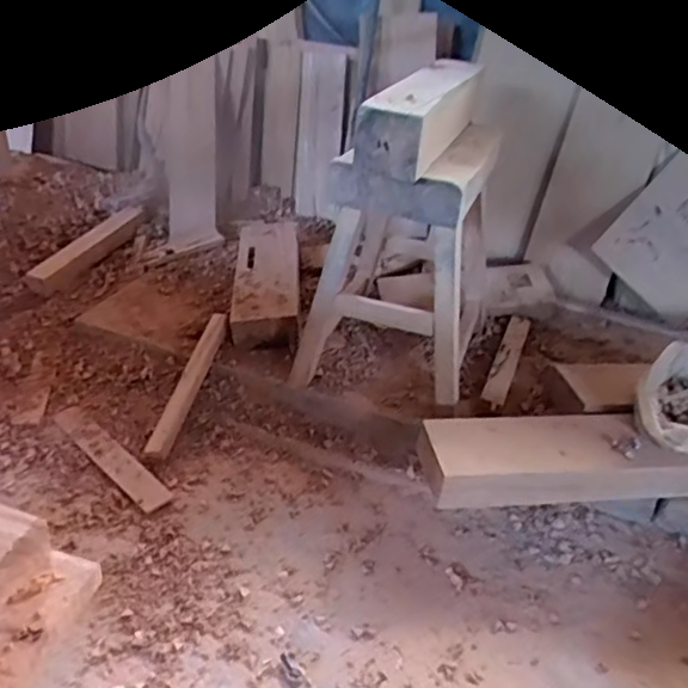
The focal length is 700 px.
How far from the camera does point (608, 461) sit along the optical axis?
1.15 metres

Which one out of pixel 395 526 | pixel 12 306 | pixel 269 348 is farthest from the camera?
pixel 12 306

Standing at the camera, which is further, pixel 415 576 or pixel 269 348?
pixel 269 348

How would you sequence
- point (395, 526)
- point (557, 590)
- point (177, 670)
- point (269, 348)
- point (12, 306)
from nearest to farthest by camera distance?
1. point (177, 670)
2. point (557, 590)
3. point (395, 526)
4. point (269, 348)
5. point (12, 306)

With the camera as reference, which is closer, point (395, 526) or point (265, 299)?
point (395, 526)

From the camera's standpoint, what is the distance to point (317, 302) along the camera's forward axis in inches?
53.12

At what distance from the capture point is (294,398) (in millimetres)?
1432

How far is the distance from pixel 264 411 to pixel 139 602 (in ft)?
1.51

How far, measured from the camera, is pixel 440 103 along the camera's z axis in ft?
3.86

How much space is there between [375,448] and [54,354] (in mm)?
752

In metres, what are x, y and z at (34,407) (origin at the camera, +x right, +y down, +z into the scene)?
(-0.636, 0.131, 1.436)

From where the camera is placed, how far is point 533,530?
1208 millimetres

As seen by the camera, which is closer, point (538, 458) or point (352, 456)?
point (538, 458)

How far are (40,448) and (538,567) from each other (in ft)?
3.09

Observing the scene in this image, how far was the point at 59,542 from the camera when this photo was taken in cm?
117.9

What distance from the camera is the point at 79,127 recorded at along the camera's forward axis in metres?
2.44

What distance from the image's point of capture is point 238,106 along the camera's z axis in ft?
6.84

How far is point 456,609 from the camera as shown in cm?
111.2

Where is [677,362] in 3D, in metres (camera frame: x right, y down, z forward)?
(0.578, 0.032, 1.212)

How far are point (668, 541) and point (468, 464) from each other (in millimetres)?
350

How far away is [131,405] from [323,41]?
124.0 centimetres

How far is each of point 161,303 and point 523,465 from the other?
0.93m

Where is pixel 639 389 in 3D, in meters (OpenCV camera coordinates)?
(0.501, 0.078, 1.186)
